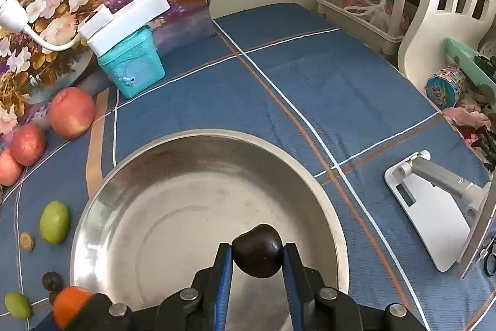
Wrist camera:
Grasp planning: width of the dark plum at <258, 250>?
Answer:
~1.0 inches
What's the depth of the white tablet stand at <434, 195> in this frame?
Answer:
~6.8 inches
